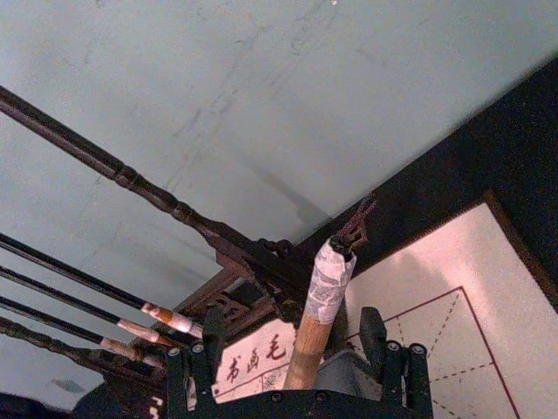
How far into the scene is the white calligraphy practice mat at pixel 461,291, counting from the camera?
Maybe 22.0 centimetres.
